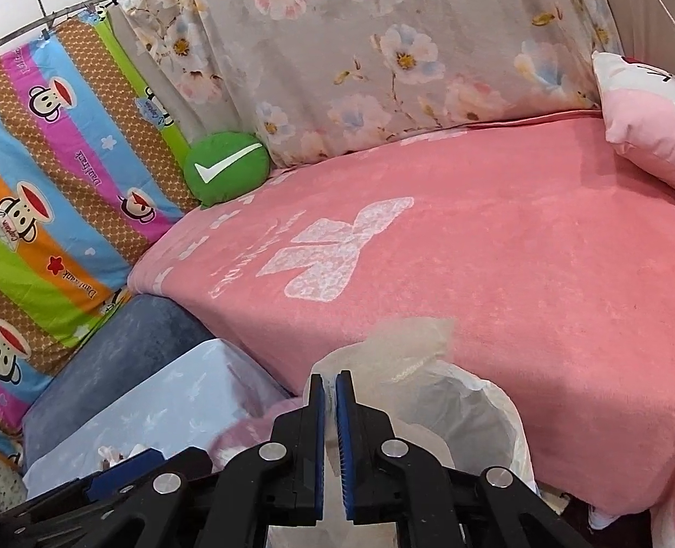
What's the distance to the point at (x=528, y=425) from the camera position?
~10.3 inches
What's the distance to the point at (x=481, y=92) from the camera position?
~26.8 inches
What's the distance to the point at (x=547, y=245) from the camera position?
~13.5 inches
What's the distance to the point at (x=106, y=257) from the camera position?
~39.0 inches
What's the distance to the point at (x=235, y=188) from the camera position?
~48.4 inches
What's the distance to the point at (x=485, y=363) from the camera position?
~10.9 inches
